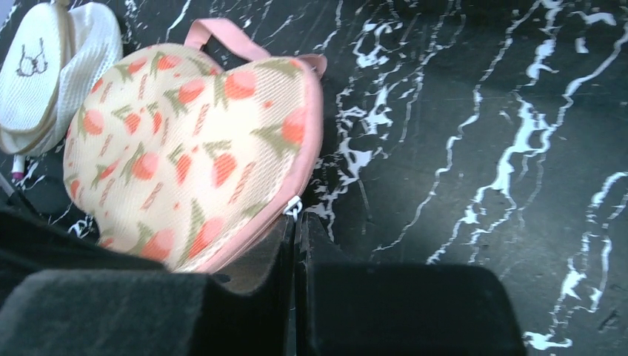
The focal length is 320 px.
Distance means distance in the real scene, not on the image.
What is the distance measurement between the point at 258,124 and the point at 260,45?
0.162 meters

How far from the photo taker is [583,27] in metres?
0.208

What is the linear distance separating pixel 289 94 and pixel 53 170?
0.368 metres

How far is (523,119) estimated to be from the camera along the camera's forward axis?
212mm

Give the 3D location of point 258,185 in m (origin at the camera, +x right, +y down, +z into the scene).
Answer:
(-0.027, 0.002, 0.154)

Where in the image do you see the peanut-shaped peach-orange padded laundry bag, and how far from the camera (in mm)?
(192, 148), 200 mm

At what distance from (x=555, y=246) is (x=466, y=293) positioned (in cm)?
21.0

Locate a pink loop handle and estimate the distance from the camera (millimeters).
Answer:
(222, 33), 309 millimeters

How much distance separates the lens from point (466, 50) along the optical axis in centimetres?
23.3

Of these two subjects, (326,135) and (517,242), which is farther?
(326,135)

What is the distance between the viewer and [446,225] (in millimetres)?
217

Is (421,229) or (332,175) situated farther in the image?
(332,175)

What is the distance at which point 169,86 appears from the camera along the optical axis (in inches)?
9.59

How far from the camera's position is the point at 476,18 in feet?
0.768

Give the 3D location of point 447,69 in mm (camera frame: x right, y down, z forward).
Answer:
(98, -82, 235)

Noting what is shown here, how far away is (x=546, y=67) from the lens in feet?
0.696

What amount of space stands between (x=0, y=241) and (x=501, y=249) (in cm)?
26.4

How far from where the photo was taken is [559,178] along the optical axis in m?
0.198
